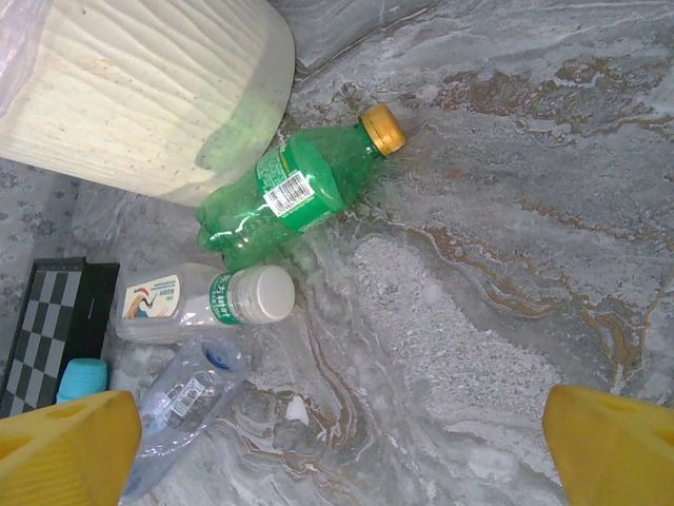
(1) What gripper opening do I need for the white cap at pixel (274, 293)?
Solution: About 40 mm.
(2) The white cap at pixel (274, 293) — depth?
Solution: About 281 mm.
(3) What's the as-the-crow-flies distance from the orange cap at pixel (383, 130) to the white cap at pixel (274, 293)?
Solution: About 129 mm.
